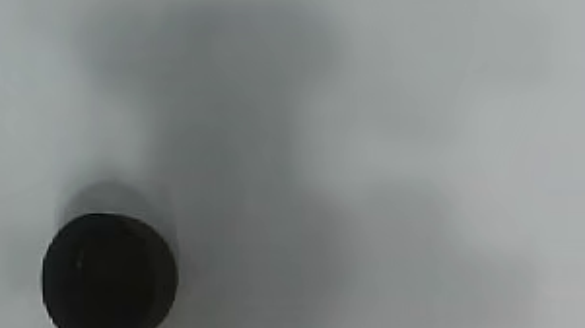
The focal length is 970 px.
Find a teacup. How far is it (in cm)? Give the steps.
Pixel: (109, 280)
Edges: (41, 281), (177, 281)
Apparent size = 177 − 41 = 136 px
Actual size ≈ 4.7 cm
Distance = focal length × actual size ÷ apparent size = 970 × 4.7 ÷ 136 = 33.5 cm
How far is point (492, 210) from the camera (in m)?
0.318
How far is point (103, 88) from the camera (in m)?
0.360
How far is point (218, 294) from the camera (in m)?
0.349
